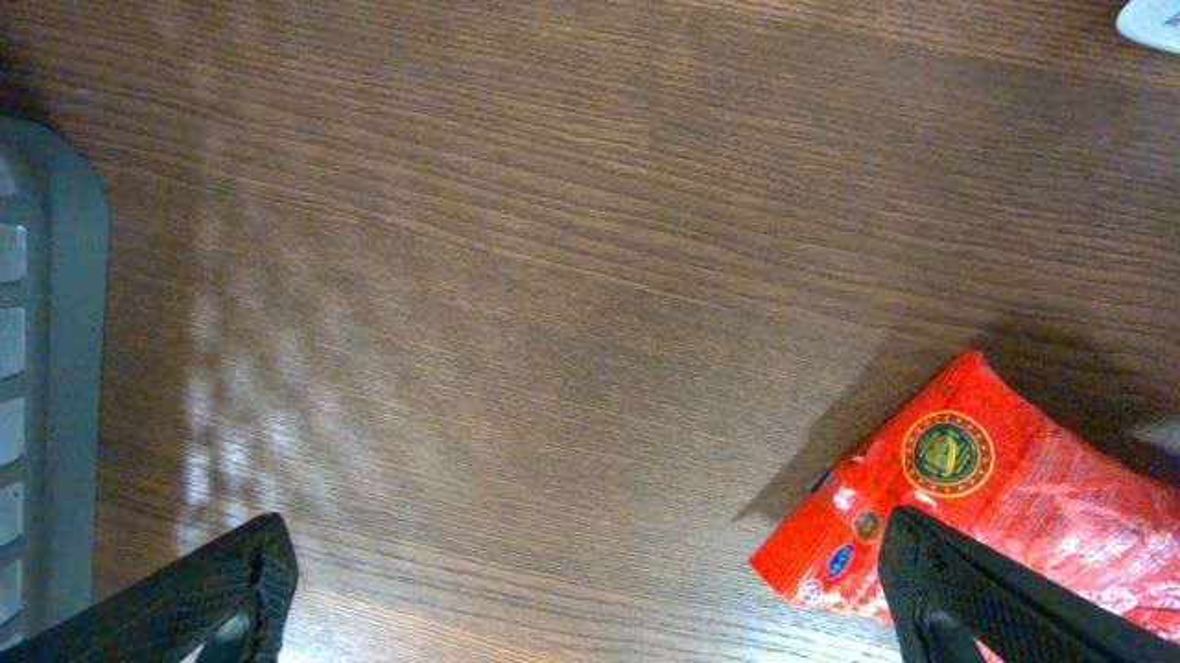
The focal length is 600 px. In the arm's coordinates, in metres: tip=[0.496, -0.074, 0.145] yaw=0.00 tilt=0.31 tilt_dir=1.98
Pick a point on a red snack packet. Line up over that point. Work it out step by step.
Red snack packet: at (972, 459)
Spot straight below the gripper: (637, 353)
Gap right in the image ≈ 0.118 m
Gap up in the image ≈ -0.028 m
Image right, in the arm's axes = (cos(yaw), sin(yaw)) = (cos(0.00), sin(0.00)) = (1.000, 0.000)
Image up, in the arm's axes = (-sin(yaw), cos(yaw)) = (0.000, 1.000)
Move = gap right * image right + gap up * image up = 0.118 * (1.000, 0.000) + (-0.028) * (0.000, 1.000) = (0.118, -0.028) m
New position = tip + move = (0.496, -0.074) + (0.118, -0.028) = (0.614, -0.102) m
Length of the move = sqrt(0.118^2 + (-0.028)^2) = 0.121 m
Lined up to begin with (within 0.02 m)? 0.121 >= 0.02, so no
